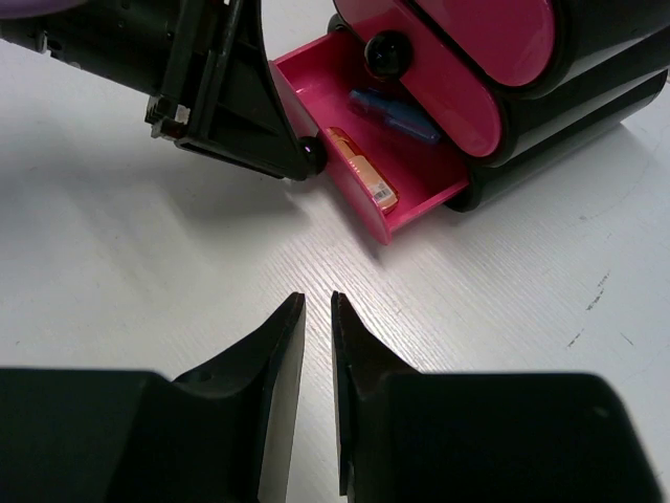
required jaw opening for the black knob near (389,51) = 29 mm
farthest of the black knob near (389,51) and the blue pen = the blue pen
